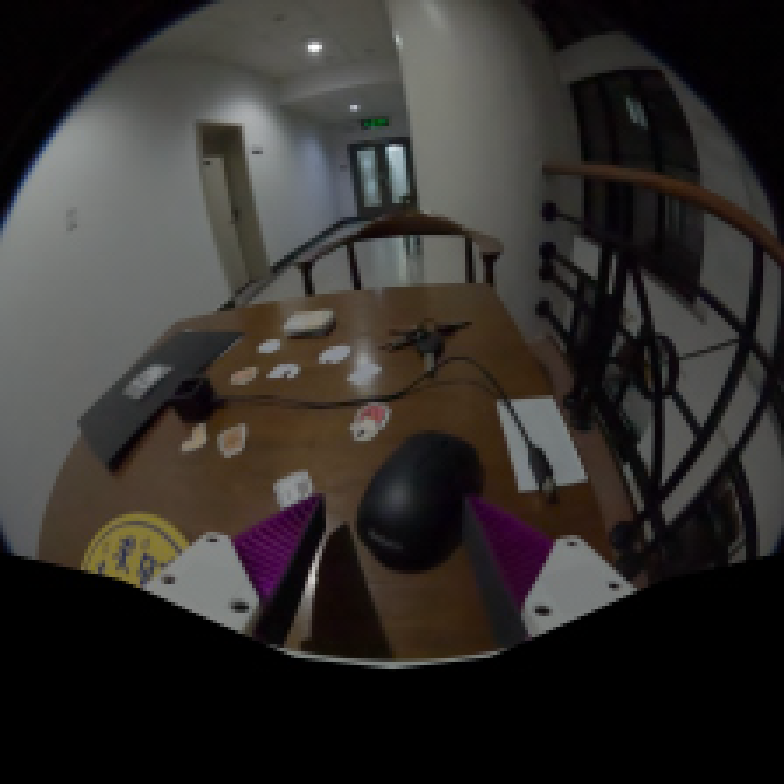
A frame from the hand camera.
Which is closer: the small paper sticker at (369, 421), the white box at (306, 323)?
the small paper sticker

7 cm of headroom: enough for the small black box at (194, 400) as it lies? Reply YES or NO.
YES

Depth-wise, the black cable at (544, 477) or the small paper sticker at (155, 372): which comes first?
the black cable

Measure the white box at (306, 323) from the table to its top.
1.6 cm

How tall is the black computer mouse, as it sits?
4.3 cm

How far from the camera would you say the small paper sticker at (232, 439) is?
27.6 cm

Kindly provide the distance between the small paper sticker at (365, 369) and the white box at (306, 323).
14.3 cm

